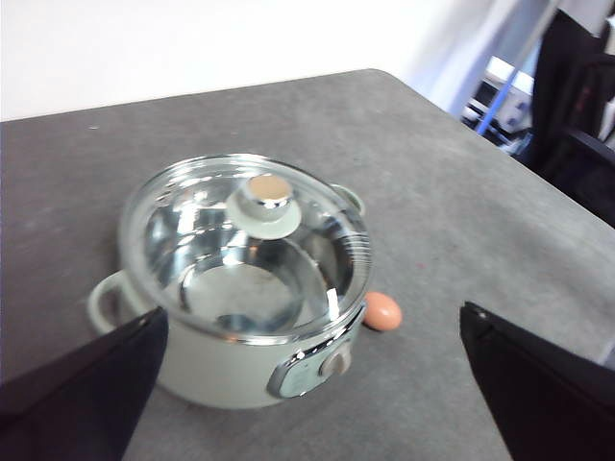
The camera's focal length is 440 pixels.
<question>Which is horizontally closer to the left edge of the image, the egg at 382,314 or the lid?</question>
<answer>The lid.</answer>
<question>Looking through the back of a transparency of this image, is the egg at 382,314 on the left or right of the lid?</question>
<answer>Left.</answer>
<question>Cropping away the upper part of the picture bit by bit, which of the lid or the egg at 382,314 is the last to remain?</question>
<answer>The egg.</answer>
